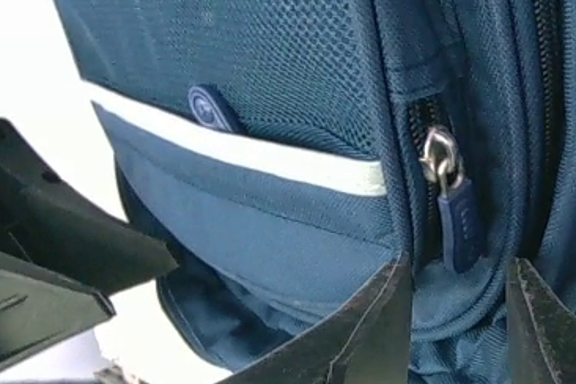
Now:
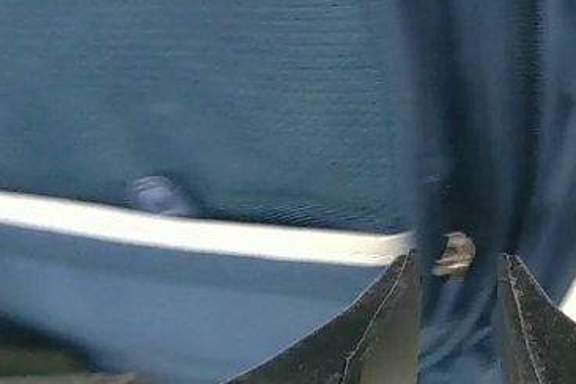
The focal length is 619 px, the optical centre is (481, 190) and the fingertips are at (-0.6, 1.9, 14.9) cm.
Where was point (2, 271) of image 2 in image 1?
[132, 164]
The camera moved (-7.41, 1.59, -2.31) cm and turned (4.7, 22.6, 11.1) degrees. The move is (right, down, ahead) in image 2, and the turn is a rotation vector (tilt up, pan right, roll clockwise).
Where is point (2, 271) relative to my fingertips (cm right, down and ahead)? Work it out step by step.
Same point in image 1: (132, 164)
Lens distortion: small
Without the rotation = (132, 164) rotated by (-4.7, -22.6, -11.1) degrees = (-305, 342)
Parallax in x = -305 - 2 = -307 px
Pixels from centre = -305 - 481 = -786 px
Depth = (focal length * move right - pixels from centre * move ahead) / parallax = (619 * (-7.41) - (-786) * (-2.31)) / (-307) = (-4586.79 - 1815.66) / (-307) = -6402.45 / (-307) = 20.9 cm
Right of the camera ≈ -16.5 cm
Down from the camera ≈ 2.8 cm
Offset = (right, down, depth) - fingertips = (-16.5, 2.8, 20.9) - (-0.6, 1.9, 14.9) = (-15.9, 0.9, 6.0) cm
Would the fingertips close on that exact spot? no
